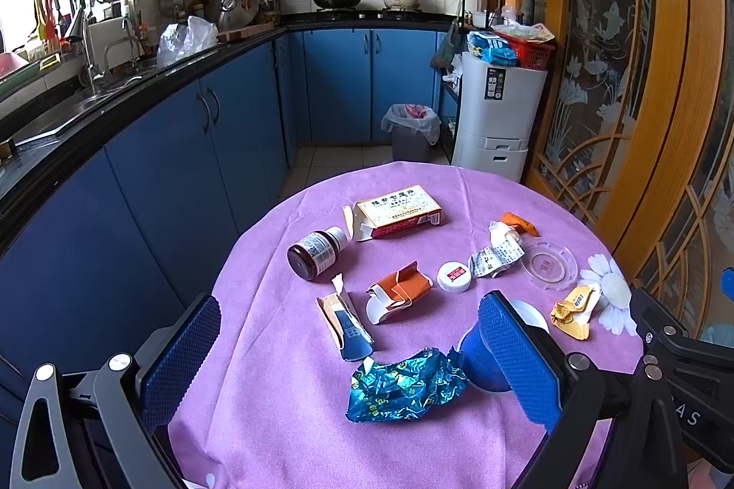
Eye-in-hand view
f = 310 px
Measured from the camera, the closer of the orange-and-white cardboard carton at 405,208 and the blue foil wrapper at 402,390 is the blue foil wrapper.
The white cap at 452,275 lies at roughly 0.339 m from the camera.
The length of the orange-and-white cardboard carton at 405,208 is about 0.127 m.
